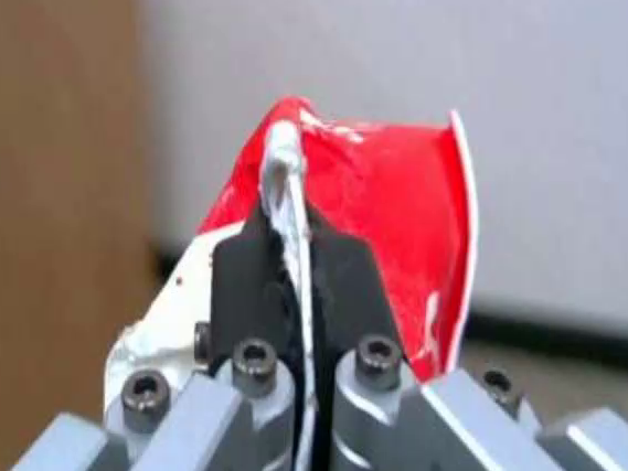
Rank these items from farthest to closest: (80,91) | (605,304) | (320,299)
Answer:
1. (605,304)
2. (80,91)
3. (320,299)

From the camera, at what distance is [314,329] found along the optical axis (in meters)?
0.11

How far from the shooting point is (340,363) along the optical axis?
0.10 meters

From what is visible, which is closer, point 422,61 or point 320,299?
point 320,299

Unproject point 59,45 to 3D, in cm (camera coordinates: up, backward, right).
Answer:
(10.9, -38.4, -19.4)

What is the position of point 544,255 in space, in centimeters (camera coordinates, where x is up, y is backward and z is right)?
(-1.7, -68.5, 26.9)

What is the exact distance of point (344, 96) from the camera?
2.176 feet

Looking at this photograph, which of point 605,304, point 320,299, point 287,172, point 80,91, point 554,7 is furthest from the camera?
point 605,304

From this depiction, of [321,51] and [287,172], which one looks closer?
[287,172]

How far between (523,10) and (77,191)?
1.574 feet

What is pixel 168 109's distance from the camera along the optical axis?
0.71 m

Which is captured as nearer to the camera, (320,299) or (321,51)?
(320,299)

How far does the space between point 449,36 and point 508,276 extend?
233mm

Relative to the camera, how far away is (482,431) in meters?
0.08

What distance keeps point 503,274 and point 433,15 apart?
0.25 meters

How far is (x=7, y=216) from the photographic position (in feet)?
1.12

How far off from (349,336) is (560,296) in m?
0.66

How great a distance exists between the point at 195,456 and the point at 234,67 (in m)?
0.64

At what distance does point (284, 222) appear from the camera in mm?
128

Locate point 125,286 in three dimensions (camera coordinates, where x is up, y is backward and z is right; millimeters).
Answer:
(-38, -513, -188)

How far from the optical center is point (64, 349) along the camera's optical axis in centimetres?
42.0

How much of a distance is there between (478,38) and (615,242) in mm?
237

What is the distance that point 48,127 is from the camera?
379 millimetres
